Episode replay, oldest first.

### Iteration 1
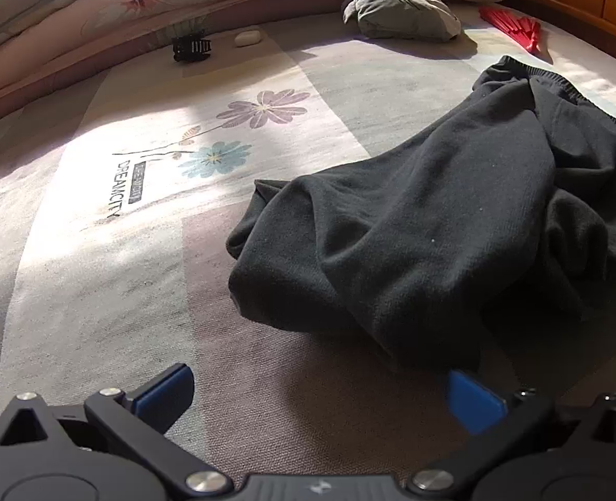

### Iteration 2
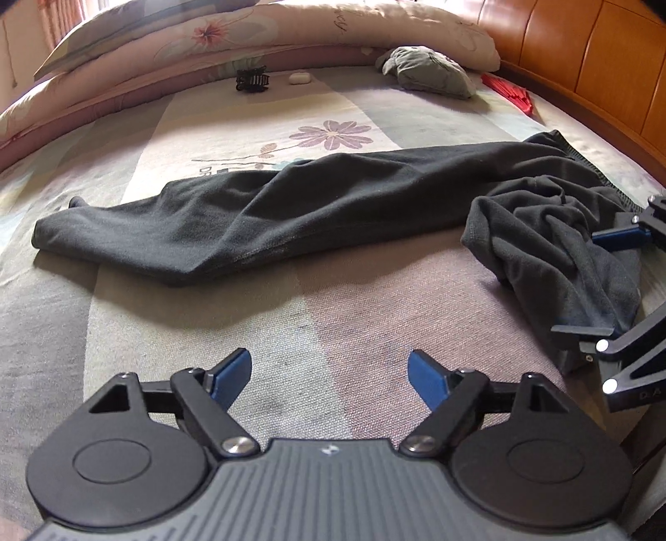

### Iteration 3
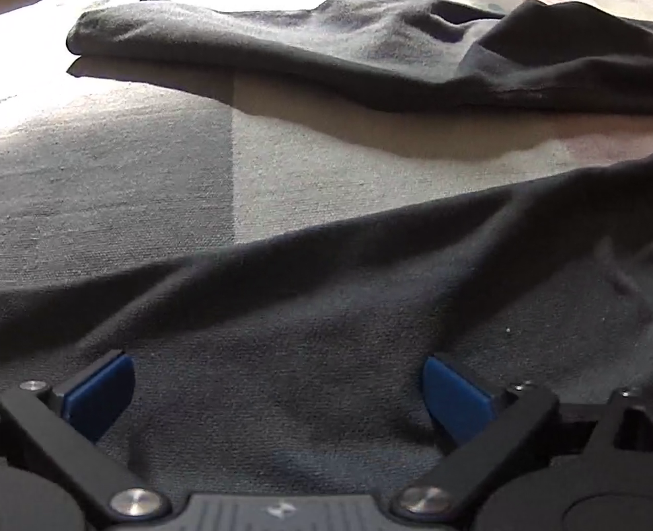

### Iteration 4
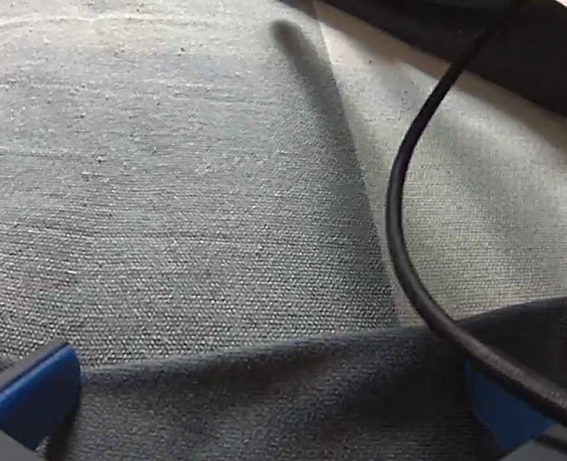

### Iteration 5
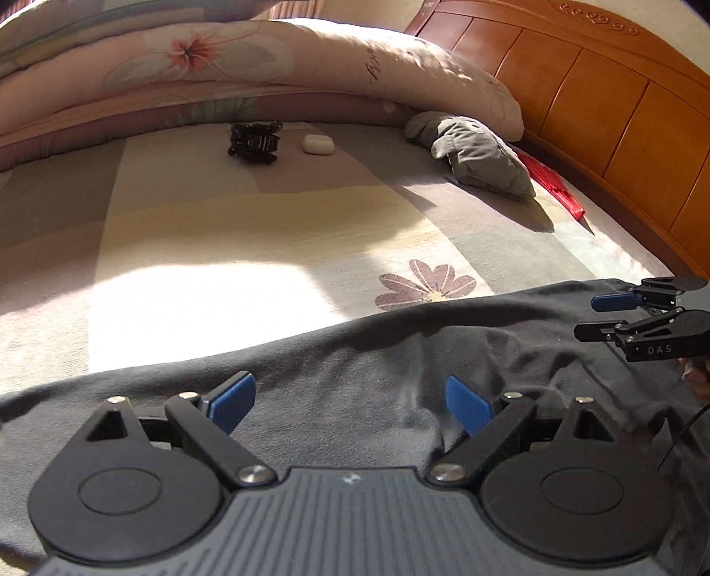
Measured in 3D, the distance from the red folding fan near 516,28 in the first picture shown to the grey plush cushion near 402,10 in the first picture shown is 28.5 cm.
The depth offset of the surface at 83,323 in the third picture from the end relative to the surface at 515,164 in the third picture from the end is -5.6 cm.
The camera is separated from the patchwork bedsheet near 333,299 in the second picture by 20.9 cm.
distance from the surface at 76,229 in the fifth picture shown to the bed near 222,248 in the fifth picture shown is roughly 16.9 cm
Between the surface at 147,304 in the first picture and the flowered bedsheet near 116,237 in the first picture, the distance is 9.1 cm.
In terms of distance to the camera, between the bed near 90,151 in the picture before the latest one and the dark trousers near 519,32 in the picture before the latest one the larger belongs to the dark trousers.
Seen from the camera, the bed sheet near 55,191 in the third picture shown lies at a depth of 22.2 cm.
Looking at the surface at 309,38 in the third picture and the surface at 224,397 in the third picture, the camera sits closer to the surface at 224,397 in the third picture.
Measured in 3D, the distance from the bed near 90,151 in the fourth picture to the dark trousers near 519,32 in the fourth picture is 20.3 cm.
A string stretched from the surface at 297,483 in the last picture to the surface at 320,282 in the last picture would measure 21.6 cm.
